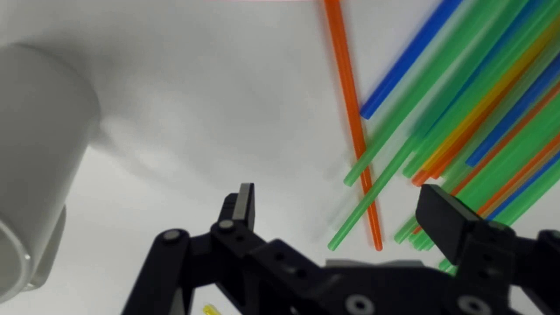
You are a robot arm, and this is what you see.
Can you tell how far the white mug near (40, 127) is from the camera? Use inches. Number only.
5.0
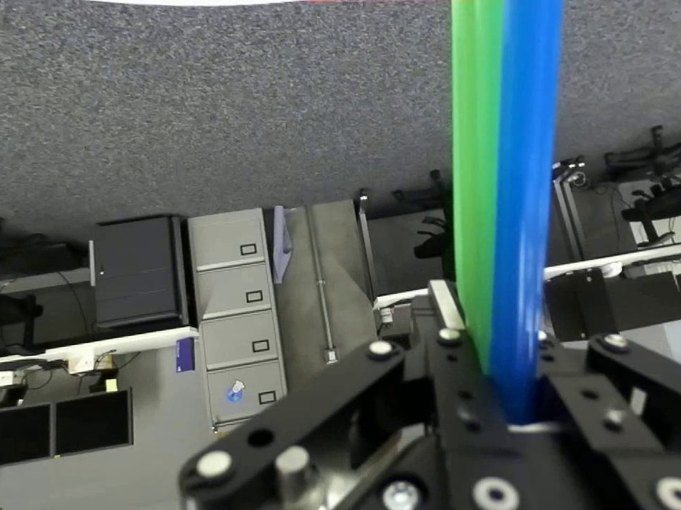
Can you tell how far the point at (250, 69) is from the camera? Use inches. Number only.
69.5
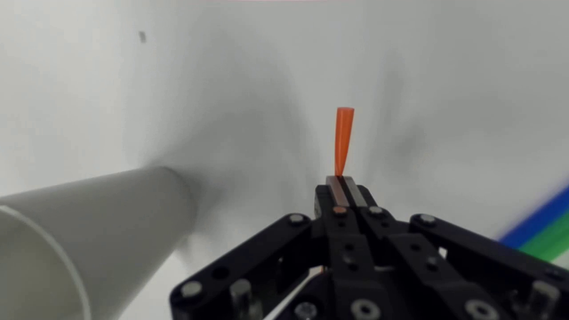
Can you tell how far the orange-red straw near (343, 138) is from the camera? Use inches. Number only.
6.6
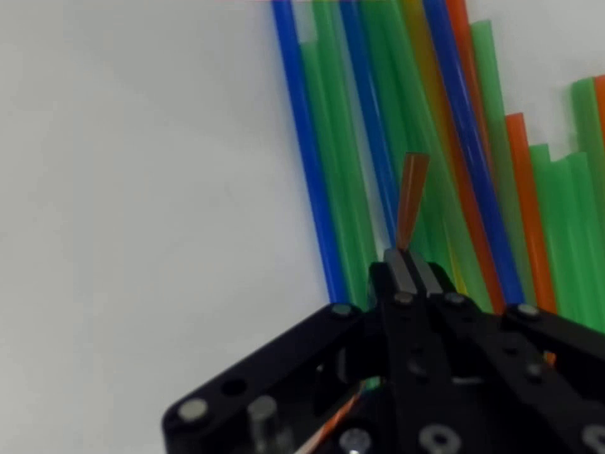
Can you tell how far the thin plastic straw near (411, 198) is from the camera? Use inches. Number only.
6.7
